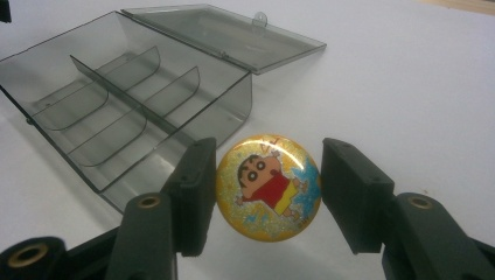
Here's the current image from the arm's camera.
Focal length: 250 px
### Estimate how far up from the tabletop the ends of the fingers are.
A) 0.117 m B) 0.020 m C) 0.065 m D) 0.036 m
C

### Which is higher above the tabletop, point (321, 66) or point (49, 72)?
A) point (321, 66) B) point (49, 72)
B

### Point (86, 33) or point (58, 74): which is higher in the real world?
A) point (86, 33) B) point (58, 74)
A

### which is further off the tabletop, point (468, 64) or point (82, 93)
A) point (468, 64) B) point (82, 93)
B

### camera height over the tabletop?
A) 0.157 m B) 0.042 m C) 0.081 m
A

